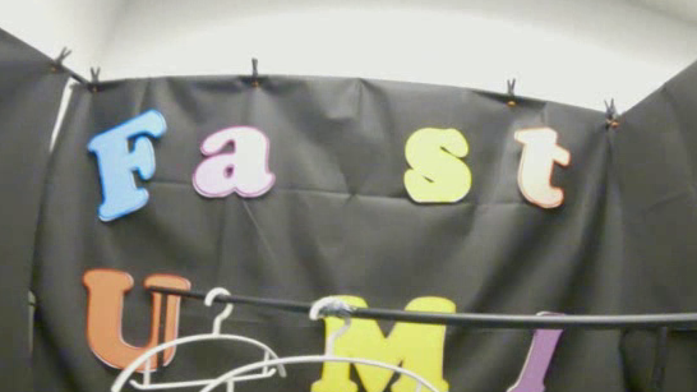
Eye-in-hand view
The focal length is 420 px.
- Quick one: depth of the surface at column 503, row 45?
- 170.1 centimetres
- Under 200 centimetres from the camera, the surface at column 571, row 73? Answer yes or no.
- yes
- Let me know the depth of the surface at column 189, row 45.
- 196.4 centimetres
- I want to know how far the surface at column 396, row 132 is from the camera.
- 106.5 centimetres
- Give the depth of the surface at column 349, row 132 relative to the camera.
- 106.3 centimetres
